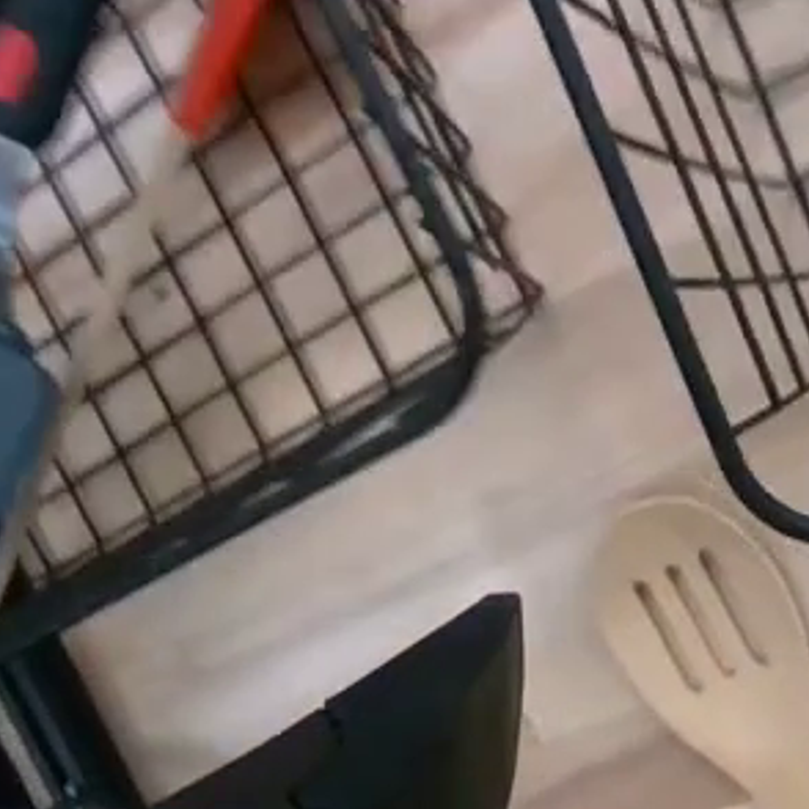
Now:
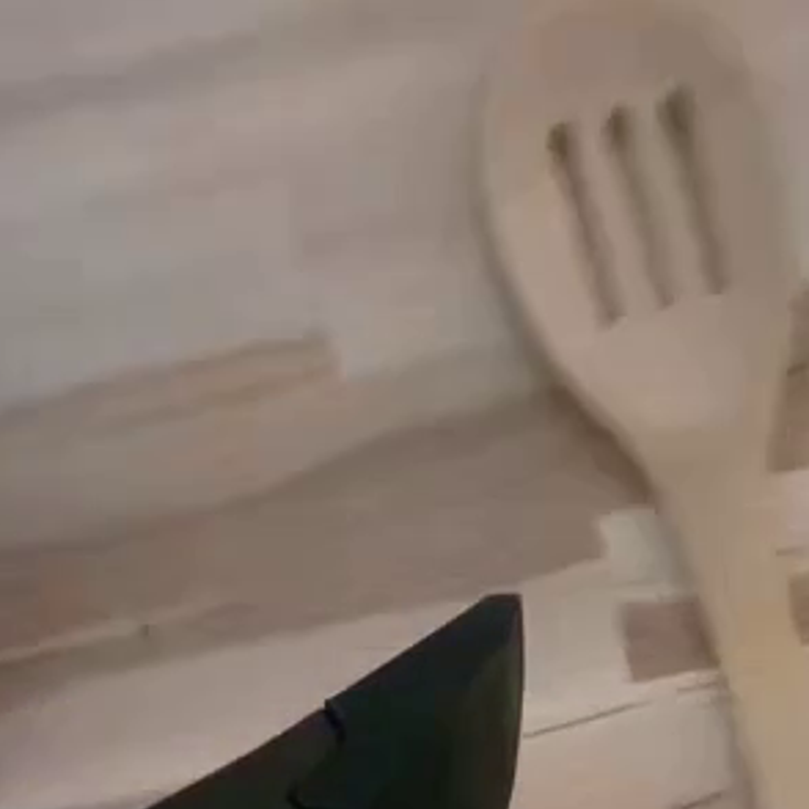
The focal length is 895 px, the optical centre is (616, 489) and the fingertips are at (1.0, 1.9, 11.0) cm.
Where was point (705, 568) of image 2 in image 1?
out of view
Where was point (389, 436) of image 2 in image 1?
[574, 773]
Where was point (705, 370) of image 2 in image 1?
[764, 710]
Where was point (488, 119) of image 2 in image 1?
[593, 583]
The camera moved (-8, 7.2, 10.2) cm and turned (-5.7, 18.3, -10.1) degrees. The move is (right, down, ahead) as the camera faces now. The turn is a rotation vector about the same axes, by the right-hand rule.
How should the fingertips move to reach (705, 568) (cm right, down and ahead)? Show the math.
Same point in image 1: out of view, so can't triangulate
Estimated depth: about 21.9 cm
Right of the camera = (x - centre x) * depth / focal length = (705 - 616) * 21.9 / 895 = 2.2 cm
Down from the camera = (y - centre y) * depth / focal length = (568 - 489) * 21.9 / 895 = 1.9 cm
From the fingertips = (right, down, depth) - fingertips = (2.2, 1.9, 21.9) - (1.0, 1.9, 11.0) = (1.2, 0.0, 10.9) cm
Would closing now pinch that exact spot? no
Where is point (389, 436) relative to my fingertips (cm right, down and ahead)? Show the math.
Same point in image 1: (574, 773)
Lens distortion: small
Without the rotation = (574, 773) rotated by (5.7, -18.3, 10.1) degrees = (234, 657)
Parallax in y = 657 - 436 = 221 px
Pixels from centre = 657 - 489 = 168 px
Depth = (focal length * move down - pixels from centre * move ahead) / parallax = (895 * 7.2 - 168 * 10.2) / 221 = (6444 - 1713.6) / 221 = 4730.4 / 221 = 21.4 cm
Right of the camera = (x - centre x) * depth / focal length = (389 - 616) * 21.4 / 895 = -5.4 cm
Down from the camera = (y - centre y) * depth / focal length = (436 - 489) * 21.4 / 895 = -1.3 cm
From the fingertips = (right, down, depth) - fingertips = (-5.4, -1.3, 21.4) - (1.0, 1.9, 11.0) = (-6.4, -3.2, 10.4) cm
Would closing now pinch that exact spot? no
